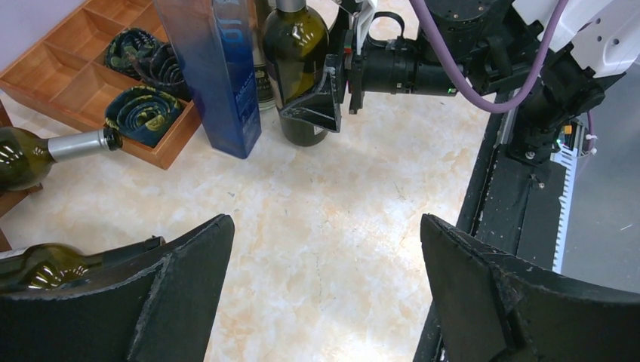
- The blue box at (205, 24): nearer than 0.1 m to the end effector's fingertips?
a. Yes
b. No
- b.
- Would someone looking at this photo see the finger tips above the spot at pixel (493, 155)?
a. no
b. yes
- a.
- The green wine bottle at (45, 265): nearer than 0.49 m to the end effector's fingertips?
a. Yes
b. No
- a.
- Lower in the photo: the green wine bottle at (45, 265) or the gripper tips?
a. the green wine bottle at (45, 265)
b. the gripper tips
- a.
